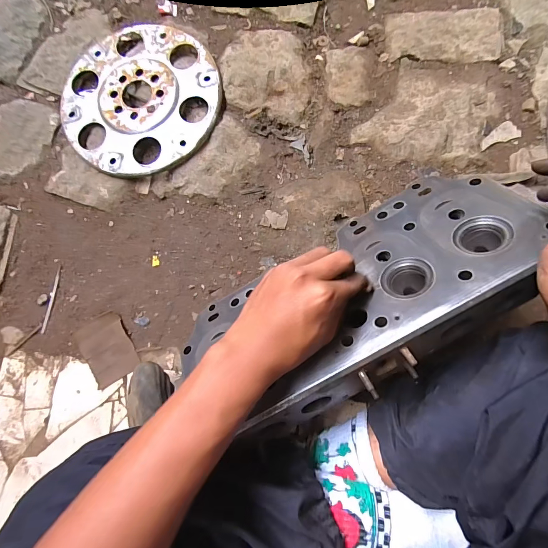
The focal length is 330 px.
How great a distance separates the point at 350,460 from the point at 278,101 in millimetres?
515

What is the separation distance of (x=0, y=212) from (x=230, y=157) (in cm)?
38.1

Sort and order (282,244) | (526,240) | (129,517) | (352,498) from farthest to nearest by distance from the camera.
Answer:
(282,244), (352,498), (526,240), (129,517)

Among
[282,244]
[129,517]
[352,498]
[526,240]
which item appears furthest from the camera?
[282,244]

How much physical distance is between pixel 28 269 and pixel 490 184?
654 millimetres

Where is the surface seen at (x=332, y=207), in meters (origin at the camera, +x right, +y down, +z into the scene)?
(0.089, -0.101, 0.496)

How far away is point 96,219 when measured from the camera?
1.751 feet

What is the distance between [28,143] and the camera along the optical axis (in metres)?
0.543

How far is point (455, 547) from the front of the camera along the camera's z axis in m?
0.343

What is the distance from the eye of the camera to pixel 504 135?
508 millimetres

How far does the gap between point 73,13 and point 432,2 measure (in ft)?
1.999

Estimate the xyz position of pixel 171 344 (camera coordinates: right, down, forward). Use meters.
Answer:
(-0.154, 0.106, 0.497)

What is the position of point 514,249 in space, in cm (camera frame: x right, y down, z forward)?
(21.6, -2.2, 29.5)

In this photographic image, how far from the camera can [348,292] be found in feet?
0.974

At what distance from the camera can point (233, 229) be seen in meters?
0.513

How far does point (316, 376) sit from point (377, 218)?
0.672ft

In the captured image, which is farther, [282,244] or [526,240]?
[282,244]

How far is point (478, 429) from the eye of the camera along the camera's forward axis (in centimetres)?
30.0

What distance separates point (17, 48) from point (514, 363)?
2.777ft

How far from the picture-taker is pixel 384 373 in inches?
13.37

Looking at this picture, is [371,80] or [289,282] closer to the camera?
[289,282]

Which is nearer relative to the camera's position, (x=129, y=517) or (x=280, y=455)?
(x=129, y=517)

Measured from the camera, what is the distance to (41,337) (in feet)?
1.689
